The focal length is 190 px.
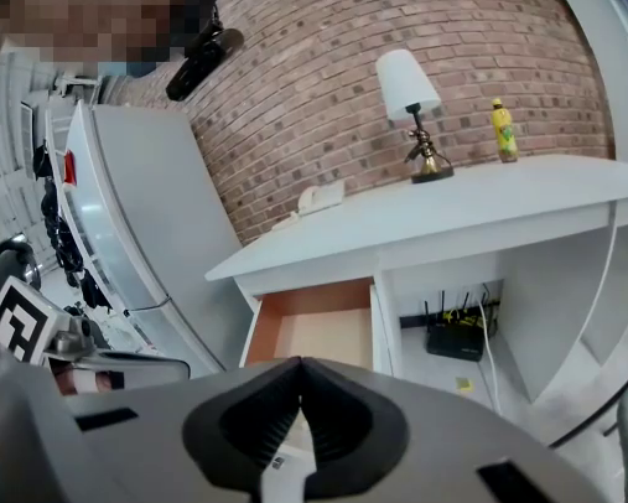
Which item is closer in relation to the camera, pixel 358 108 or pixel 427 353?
pixel 358 108

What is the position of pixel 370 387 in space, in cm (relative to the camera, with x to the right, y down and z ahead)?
(2.5, 5.8, 6.7)

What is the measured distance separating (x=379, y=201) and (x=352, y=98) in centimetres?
51.7

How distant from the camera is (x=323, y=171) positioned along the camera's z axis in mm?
785

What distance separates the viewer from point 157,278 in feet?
1.77

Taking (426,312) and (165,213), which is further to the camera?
(426,312)

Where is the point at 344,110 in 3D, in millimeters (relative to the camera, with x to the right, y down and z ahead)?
(128, -568, 661)

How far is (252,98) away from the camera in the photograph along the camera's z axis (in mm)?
718

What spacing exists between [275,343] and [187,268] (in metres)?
0.49

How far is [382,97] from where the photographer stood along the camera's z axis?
1.973ft

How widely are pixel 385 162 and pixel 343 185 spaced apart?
7.76 inches

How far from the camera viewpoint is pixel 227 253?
88.3cm

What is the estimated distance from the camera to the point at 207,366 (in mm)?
619

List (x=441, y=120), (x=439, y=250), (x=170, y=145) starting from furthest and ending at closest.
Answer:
(x=170, y=145) > (x=441, y=120) > (x=439, y=250)

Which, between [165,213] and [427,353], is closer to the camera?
[165,213]

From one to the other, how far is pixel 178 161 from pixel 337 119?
718 mm

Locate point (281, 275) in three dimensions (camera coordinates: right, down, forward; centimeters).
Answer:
(-6.5, 4.9, 37.2)

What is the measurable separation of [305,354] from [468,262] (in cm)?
70.5

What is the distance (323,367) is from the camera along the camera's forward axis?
8.8cm

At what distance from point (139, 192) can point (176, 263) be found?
0.31 m

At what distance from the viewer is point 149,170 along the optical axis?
22.14 inches

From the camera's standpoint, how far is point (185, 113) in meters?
0.81

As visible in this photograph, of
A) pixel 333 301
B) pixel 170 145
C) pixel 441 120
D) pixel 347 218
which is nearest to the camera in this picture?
pixel 347 218
